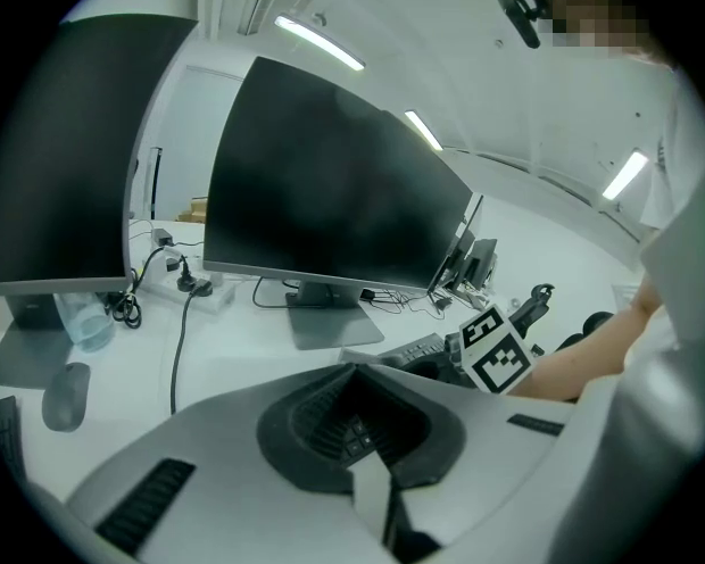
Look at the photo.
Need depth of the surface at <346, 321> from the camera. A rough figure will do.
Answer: Approximately 42 centimeters
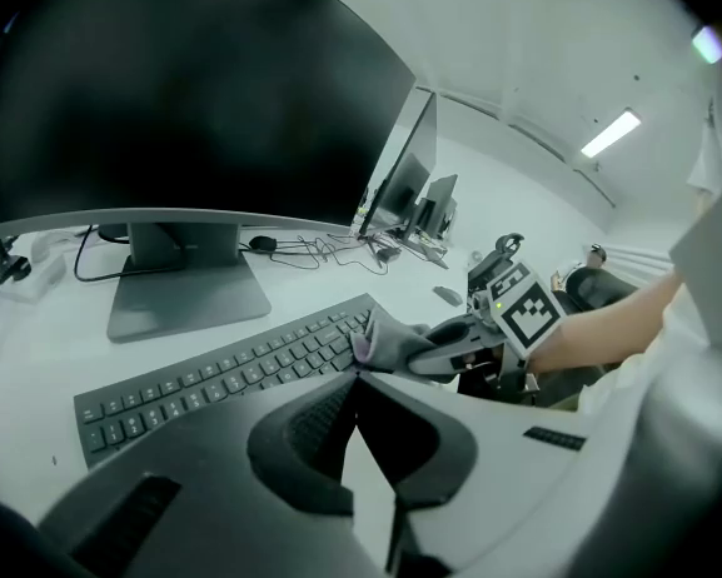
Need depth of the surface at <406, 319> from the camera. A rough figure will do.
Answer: Approximately 41 centimeters
